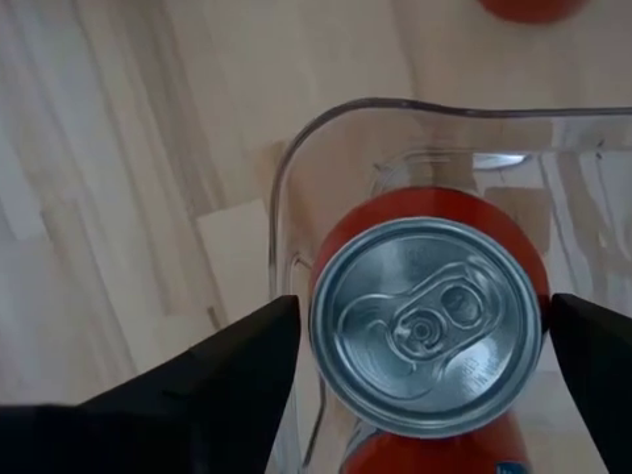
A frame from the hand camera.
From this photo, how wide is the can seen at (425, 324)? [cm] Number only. 5.3
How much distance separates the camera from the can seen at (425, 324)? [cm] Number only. 9.9
